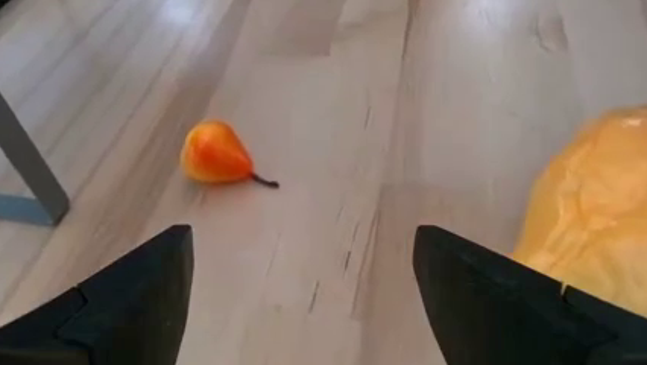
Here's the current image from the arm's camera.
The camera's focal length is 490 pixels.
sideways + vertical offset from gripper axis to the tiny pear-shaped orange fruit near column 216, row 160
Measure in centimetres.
left 3.3 and down 2.5
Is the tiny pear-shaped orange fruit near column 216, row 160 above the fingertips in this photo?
yes
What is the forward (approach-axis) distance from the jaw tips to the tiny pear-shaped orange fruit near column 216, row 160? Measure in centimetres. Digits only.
13.3
